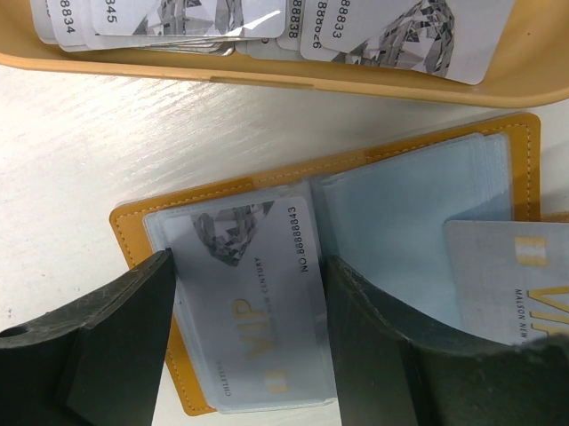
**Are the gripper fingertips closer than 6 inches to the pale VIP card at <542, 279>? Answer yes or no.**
Yes

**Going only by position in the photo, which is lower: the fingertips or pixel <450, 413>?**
Pixel <450, 413>

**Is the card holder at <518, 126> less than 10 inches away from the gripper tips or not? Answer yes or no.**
Yes

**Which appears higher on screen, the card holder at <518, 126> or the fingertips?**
The card holder at <518, 126>

